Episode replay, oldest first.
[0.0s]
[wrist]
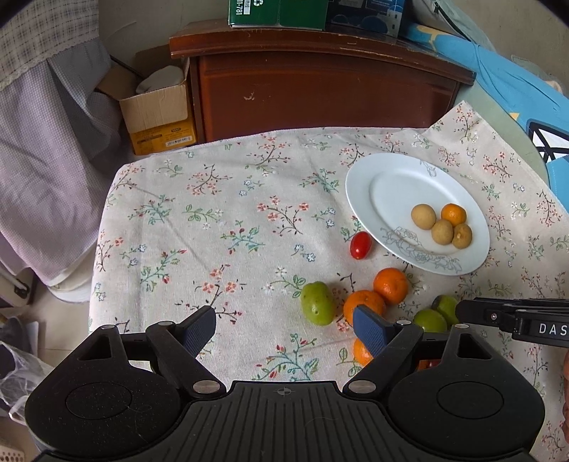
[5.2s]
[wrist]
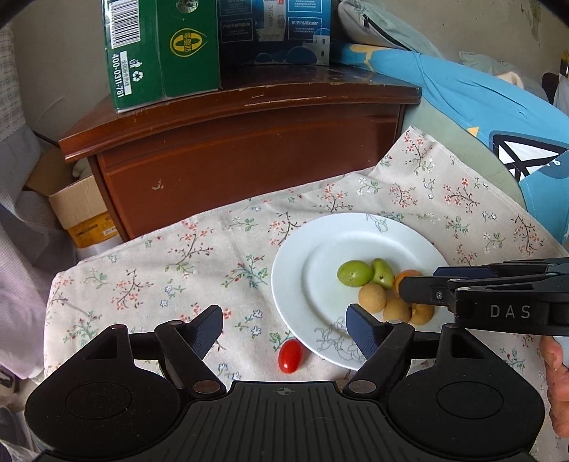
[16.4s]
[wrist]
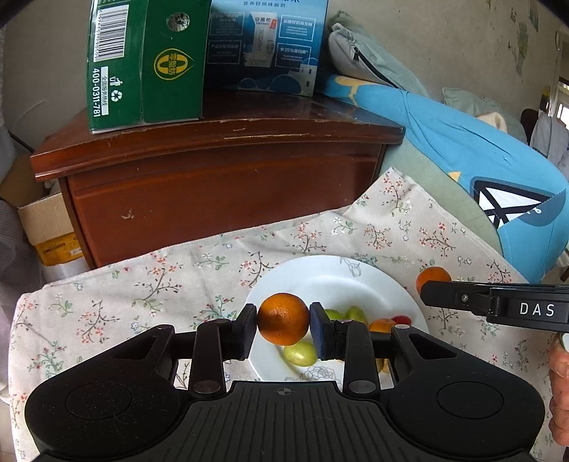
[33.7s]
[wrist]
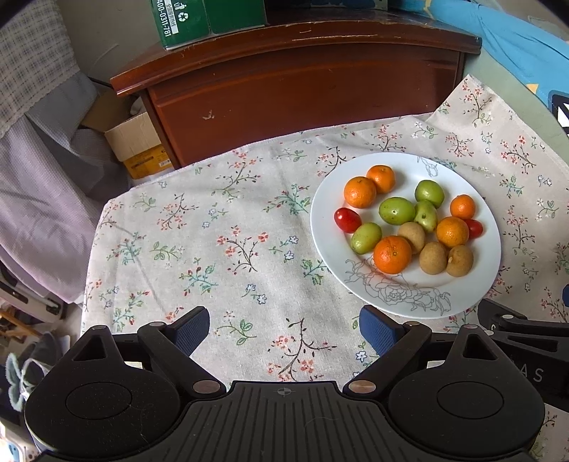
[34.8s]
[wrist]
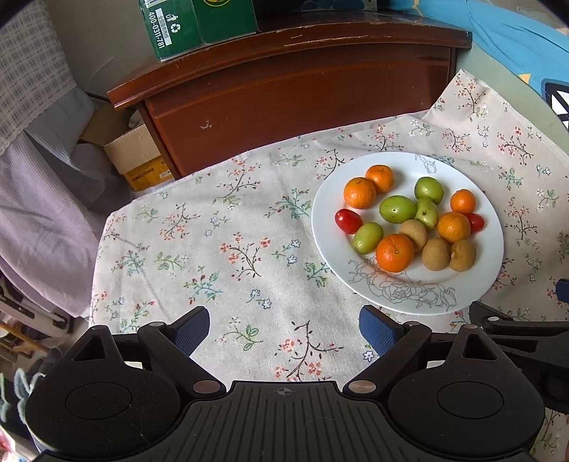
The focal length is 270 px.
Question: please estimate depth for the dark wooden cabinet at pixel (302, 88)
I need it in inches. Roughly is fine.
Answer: 11 inches

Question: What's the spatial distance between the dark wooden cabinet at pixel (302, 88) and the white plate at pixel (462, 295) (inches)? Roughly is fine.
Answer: 11 inches

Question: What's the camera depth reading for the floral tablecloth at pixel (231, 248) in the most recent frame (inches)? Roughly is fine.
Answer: 11 inches

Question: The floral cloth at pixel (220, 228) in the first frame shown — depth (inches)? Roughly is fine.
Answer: 11 inches

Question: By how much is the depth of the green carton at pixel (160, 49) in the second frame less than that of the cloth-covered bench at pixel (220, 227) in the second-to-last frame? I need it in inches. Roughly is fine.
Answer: 4 inches

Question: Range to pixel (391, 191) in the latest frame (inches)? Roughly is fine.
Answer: 11 inches

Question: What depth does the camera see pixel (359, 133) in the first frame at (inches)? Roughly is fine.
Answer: 16 inches

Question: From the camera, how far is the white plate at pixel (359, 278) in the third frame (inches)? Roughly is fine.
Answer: 13 inches

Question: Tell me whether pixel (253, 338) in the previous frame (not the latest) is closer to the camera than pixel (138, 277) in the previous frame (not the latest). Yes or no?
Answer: Yes

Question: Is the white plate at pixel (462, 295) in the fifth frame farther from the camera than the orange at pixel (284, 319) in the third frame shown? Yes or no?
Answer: Yes

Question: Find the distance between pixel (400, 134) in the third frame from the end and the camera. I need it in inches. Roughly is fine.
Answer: 15 inches

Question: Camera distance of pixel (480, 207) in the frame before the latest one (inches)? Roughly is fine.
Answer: 9 inches

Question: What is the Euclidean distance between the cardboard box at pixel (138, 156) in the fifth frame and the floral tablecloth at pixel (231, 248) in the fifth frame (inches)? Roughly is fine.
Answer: 12 inches

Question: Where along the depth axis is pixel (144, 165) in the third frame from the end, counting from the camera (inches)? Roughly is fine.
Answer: 9 inches

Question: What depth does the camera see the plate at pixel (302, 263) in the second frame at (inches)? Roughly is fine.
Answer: 11 inches

